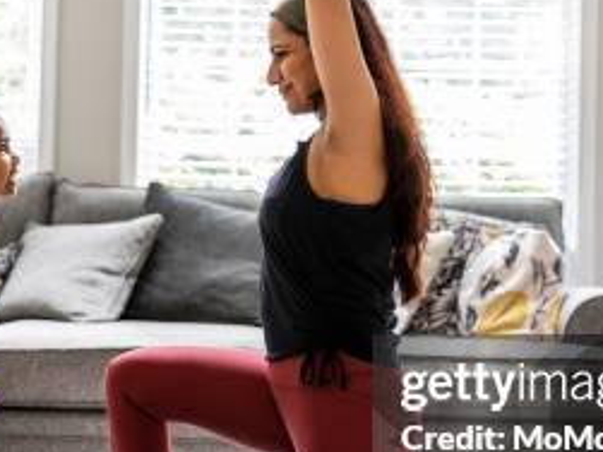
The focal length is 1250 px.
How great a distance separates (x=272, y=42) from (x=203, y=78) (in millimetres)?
2789

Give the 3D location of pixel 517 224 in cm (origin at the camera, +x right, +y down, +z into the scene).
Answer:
(73, 0, 428)

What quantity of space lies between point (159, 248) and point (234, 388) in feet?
6.77

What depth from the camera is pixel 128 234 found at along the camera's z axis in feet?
13.7

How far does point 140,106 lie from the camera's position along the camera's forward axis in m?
4.85

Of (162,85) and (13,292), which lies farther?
(162,85)

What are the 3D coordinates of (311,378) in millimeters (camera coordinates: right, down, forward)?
(15, 253, 2074)

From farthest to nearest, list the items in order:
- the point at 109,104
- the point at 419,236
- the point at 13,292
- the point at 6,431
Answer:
the point at 109,104, the point at 13,292, the point at 6,431, the point at 419,236

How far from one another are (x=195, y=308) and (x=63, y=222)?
0.67 meters

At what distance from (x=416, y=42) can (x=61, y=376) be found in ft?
7.15

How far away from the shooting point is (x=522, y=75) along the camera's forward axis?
4880 millimetres

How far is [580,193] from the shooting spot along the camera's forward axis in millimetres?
4830

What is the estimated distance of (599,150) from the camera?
484 centimetres

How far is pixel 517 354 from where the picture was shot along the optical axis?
351 centimetres

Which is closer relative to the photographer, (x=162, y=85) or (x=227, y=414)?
(x=227, y=414)

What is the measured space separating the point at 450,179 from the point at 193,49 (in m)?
1.12

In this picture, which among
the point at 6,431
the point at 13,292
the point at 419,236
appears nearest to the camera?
the point at 419,236

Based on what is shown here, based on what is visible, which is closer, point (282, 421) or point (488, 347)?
point (282, 421)

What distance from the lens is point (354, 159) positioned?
2.03 meters

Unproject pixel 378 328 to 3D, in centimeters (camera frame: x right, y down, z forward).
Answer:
(13, 17, 211)

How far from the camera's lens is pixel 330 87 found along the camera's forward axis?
78.3 inches

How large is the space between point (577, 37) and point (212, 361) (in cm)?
301

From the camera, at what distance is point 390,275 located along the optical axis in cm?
214
